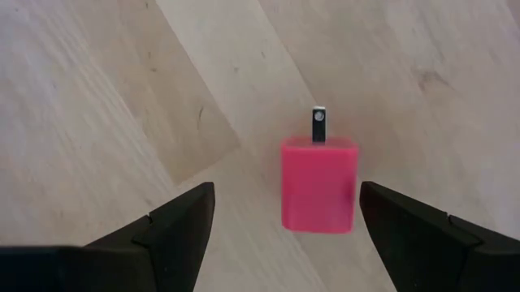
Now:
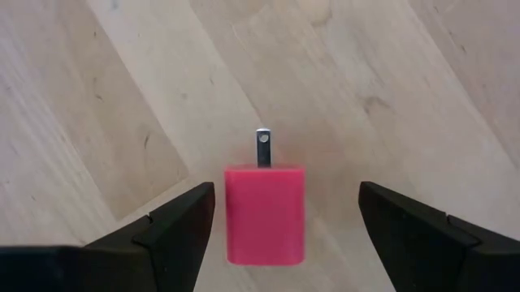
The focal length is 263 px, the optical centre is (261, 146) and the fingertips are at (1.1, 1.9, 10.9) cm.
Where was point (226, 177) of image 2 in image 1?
[284, 153]
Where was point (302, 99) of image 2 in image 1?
[356, 73]
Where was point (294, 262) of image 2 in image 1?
[342, 231]
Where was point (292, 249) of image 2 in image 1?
[339, 220]
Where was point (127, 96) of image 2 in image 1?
[181, 69]
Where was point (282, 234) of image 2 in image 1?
[333, 207]
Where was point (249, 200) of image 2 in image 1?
[301, 175]
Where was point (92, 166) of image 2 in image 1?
[151, 134]
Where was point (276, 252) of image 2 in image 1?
[325, 222]
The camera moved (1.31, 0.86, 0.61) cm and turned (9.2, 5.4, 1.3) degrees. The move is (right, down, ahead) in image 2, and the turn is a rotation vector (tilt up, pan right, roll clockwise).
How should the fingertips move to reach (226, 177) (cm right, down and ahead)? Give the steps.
Match in image 1: (284, 153)
Lens distortion: small
Without the rotation = (284, 153) rotated by (-9.2, -5.4, -1.3) degrees = (260, 195)
Shift in x = 260 - 226 = 34 px
Pixels from centre = 260 - 261 = -1 px
Depth = (focal length * move right - pixels from centre * move ahead) / shift = (263 * 1.31 - (-1) * 0.61) / 34 = (344.53 - (-0.61)) / 34 = 345.14 / 34 = 10.2 cm
Right of the camera = (x - centre x) * depth / focal length = (226 - 261) * 10.2 / 263 = -1.4 cm
Down from the camera = (y - centre y) * depth / focal length = (177 - 146) * 10.2 / 263 = 1.2 cm
From the fingertips = (right, down, depth) - fingertips = (-1.4, 1.2, 10.2) - (1.1, 1.9, 10.9) = (-2.5, -0.7, -0.7) cm
Is that point where the fingertips would close? maybe
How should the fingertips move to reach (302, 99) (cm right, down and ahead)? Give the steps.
Match in image 1: (356, 73)
Lens distortion: small
Without the rotation = (356, 73) rotated by (-9.2, -5.4, -1.3) degrees = (325, 117)
Shift in x = 325 - 302 = 23 px
Pixels from centre = 325 - 261 = 64 px
Depth = (focal length * move right - pixels from centre * move ahead) / shift = (263 * 1.31 - 64 * 0.61) / 23 = (344.53 - 39.04) / 23 = 305.49 / 23 = 13.3 cm
Right of the camera = (x - centre x) * depth / focal length = (302 - 261) * 13.3 / 263 = 2.1 cm
Down from the camera = (y - centre y) * depth / focal length = (99 - 146) * 13.3 / 263 = -2.4 cm
From the fingertips = (right, down, depth) - fingertips = (2.1, -2.4, 13.3) - (1.1, 1.9, 10.9) = (1.0, -4.3, 2.4) cm
Is that point where the fingertips would close? no
